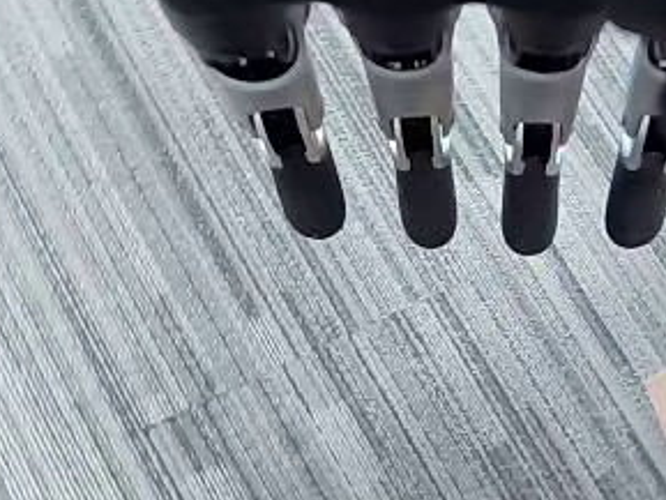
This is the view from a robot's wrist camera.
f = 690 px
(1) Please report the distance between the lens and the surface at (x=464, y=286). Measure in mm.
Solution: 672 mm
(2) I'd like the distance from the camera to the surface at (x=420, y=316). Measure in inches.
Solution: 25.8 in
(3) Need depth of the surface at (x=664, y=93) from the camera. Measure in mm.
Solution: 58 mm
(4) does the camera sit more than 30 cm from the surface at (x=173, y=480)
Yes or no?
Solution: yes
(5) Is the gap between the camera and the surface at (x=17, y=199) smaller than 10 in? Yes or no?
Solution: no
